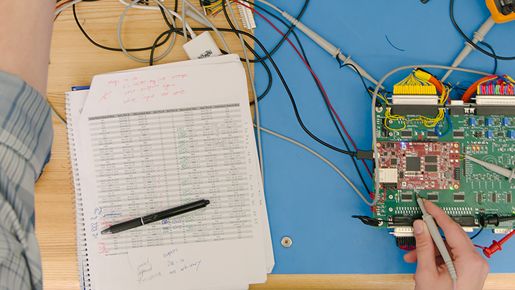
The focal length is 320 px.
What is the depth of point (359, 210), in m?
0.422
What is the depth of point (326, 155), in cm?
42.5
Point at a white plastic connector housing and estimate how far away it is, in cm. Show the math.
Position in the image: (415, 99)
Endpoints: (391, 99), (438, 99)
Size in pixels = 438 − 391 = 47 px
Real size ≈ 5.7 cm
Distance = focal length × real size / size in pixels = 320 × 5.7 / 47 = 38.8 cm
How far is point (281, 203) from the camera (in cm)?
42.5
